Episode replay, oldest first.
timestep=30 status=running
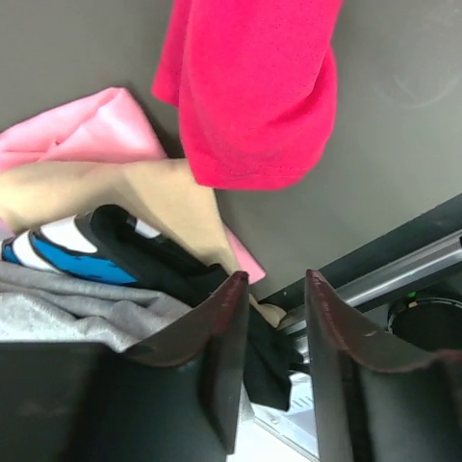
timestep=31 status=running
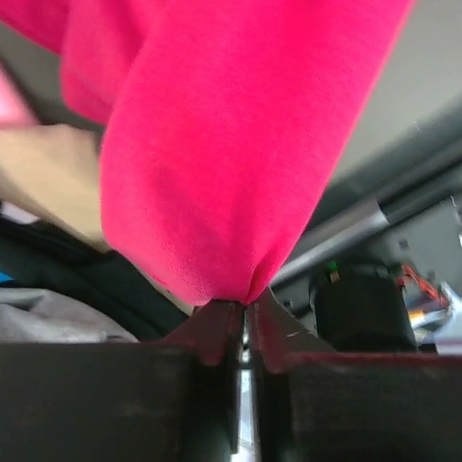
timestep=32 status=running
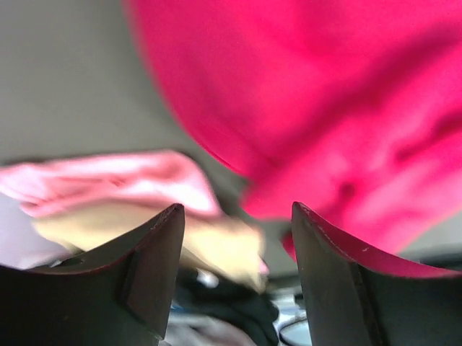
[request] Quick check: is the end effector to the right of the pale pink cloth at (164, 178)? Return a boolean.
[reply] True
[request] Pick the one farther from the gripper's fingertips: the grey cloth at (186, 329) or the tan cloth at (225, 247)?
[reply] The grey cloth
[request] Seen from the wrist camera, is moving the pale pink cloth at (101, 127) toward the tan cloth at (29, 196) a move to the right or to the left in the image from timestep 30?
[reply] Left
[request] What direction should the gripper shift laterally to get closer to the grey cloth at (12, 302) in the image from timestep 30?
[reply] Left
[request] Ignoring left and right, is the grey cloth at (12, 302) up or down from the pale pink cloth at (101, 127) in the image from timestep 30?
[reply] Down
